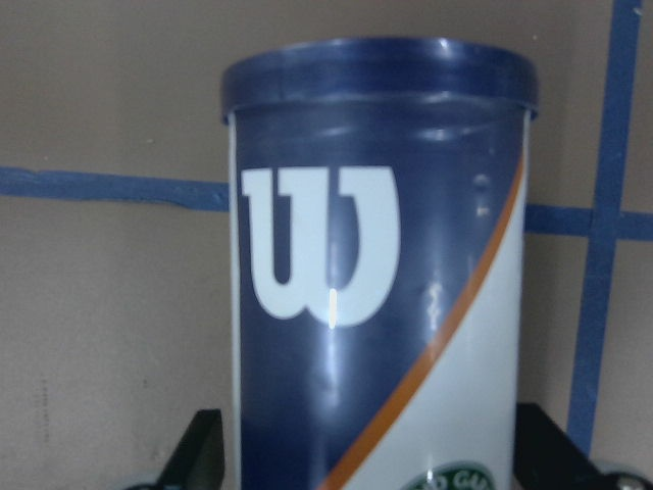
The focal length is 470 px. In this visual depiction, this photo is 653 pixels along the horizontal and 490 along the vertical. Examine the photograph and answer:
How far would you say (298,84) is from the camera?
8.8 centimetres

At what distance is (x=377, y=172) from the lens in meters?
0.088

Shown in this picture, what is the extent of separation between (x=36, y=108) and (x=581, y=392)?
214 mm

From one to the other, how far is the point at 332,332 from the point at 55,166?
0.404 ft

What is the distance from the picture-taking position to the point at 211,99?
159mm

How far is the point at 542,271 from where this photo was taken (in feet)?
0.544

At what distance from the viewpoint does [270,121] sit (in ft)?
0.304

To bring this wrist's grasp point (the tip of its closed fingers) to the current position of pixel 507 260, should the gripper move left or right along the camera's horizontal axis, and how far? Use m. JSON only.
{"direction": "right", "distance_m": 0.025}

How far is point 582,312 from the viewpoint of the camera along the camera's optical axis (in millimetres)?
167

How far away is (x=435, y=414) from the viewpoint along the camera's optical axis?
94 mm

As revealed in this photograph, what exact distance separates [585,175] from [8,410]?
0.219 meters

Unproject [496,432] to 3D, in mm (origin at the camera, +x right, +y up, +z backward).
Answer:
(36, -40, -101)

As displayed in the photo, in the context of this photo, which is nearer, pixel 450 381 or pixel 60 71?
pixel 450 381

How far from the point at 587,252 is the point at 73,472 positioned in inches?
7.84

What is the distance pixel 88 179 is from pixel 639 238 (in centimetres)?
19.1

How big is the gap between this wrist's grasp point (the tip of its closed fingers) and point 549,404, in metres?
0.068

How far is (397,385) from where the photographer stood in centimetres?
9.2

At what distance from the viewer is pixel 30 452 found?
0.556ft

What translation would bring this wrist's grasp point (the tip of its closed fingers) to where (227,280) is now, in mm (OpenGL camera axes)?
(-47, 46, -4)

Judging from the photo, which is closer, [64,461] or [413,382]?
[413,382]

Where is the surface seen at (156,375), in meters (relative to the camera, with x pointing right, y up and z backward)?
(-0.061, -0.045, -0.167)

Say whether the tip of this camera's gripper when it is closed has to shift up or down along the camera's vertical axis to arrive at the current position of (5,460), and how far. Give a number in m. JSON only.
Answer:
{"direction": "down", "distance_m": 0.020}

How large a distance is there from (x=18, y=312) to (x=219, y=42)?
116mm

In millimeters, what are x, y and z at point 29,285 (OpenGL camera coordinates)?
(-104, -13, -164)
